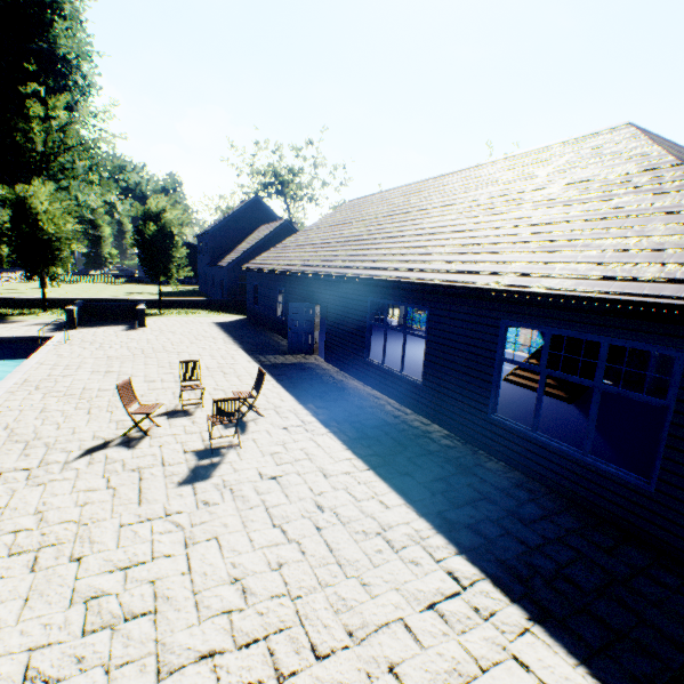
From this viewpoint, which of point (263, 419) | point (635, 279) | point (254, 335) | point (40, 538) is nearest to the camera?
point (40, 538)

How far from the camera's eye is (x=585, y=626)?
4.00 meters

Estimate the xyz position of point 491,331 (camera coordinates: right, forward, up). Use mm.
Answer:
(3070, 7528, 213)

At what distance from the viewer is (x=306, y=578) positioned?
14.5ft

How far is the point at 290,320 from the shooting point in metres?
15.4

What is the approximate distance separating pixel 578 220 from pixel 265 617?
27.6 feet

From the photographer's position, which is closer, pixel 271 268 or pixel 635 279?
pixel 635 279

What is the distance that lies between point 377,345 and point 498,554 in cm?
1380

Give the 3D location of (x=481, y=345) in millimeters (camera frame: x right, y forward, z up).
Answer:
(2952, 7774, -71)

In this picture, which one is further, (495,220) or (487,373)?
(495,220)

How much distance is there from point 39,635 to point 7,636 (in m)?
0.29

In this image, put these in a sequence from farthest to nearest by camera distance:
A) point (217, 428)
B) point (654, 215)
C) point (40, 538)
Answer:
1. point (217, 428)
2. point (654, 215)
3. point (40, 538)

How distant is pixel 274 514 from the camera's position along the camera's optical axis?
217 inches

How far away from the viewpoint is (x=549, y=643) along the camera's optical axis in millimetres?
3792

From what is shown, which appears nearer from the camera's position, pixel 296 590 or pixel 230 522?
pixel 296 590

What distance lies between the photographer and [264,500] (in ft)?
19.1

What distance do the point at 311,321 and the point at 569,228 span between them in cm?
1010

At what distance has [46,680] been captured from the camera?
3.20 m

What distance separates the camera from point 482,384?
7794 millimetres

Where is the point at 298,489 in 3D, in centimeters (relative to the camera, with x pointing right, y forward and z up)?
(-74, 616, -248)

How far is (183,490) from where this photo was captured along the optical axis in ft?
19.5

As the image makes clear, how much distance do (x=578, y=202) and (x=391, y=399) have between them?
6.59 meters

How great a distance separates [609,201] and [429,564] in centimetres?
745
